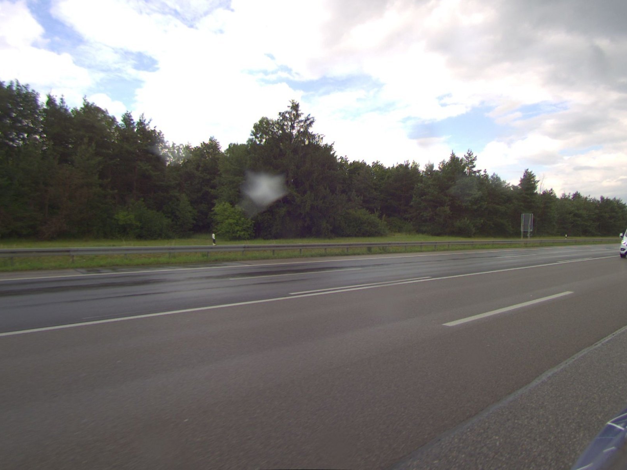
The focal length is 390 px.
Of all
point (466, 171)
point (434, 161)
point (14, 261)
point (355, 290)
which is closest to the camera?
point (355, 290)

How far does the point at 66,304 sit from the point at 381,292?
692 centimetres

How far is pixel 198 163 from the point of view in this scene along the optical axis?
170ft

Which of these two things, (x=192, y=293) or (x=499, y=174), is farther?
(x=499, y=174)

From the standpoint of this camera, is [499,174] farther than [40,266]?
Yes

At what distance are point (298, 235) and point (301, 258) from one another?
678 inches

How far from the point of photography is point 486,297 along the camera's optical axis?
8956 mm

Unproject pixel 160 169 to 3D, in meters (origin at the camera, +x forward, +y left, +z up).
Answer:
(38.54, 15.25, 6.29)

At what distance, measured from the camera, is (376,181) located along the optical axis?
67220 mm

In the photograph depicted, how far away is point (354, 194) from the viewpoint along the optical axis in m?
47.8

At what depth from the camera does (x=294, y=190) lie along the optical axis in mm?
35837

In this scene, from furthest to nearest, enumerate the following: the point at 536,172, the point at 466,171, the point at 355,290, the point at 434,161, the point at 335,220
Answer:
the point at 536,172 → the point at 434,161 → the point at 466,171 → the point at 335,220 → the point at 355,290

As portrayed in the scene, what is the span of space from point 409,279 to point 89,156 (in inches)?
1164

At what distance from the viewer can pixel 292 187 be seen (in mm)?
36253

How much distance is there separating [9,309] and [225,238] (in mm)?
27553

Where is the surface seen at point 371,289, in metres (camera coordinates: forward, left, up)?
(10.12, -1.50, -1.36)

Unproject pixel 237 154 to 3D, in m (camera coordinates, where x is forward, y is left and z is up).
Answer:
(37.72, 7.42, 7.53)

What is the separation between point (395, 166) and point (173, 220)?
4155 cm

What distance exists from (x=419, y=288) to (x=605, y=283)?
5.75 meters

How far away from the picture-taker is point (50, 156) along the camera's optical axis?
96.7ft

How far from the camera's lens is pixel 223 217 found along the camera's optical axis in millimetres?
34753

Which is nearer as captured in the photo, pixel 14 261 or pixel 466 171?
pixel 14 261

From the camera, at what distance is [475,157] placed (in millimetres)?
62889
